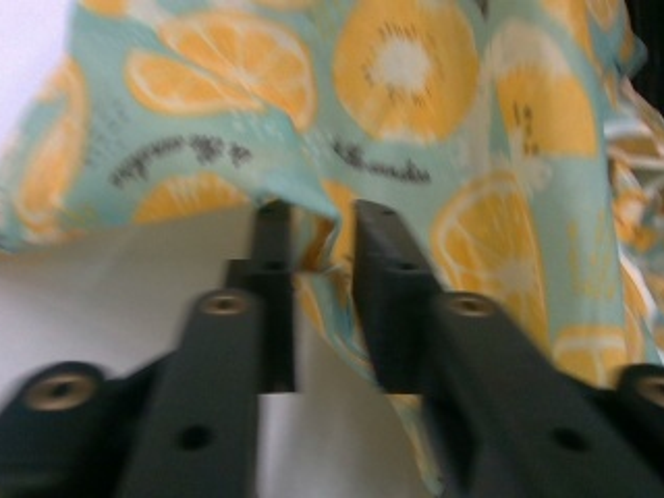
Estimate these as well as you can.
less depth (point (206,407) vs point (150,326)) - Point (206,407).
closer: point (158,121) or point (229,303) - Point (229,303).
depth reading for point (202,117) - 5.0 inches.
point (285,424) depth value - 6.5 inches.
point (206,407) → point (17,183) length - 5.4 inches.
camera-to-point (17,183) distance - 5.7 inches.
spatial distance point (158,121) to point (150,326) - 3.3 inches.
